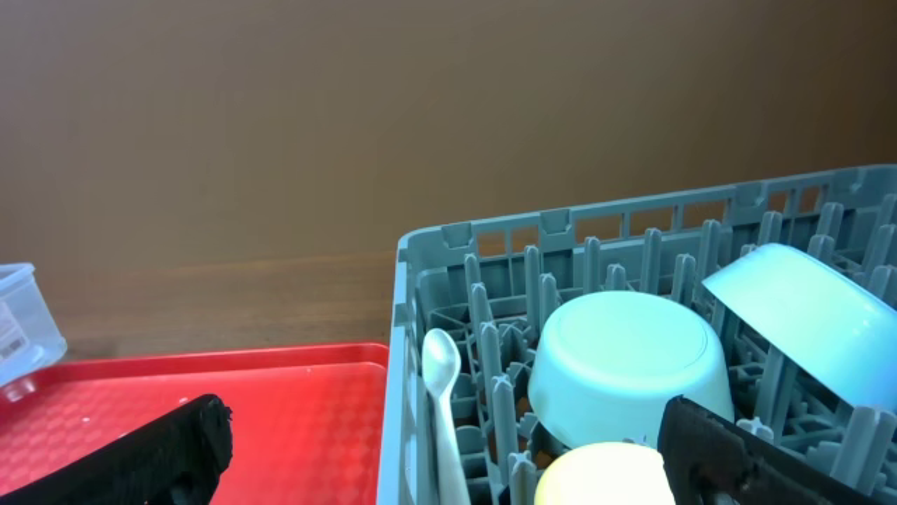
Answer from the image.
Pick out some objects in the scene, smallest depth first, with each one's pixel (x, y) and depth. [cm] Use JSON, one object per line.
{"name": "yellow bowl", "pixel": [607, 473], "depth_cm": 15.4}
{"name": "light blue bowl", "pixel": [845, 337], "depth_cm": 22.2}
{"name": "light blue bowl", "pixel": [607, 366], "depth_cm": 24.1}
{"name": "white spoon", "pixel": [440, 361], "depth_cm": 32.4}
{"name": "red tray", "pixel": [306, 421], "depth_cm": 36.2}
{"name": "gray dish rack", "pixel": [492, 285], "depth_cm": 45.8}

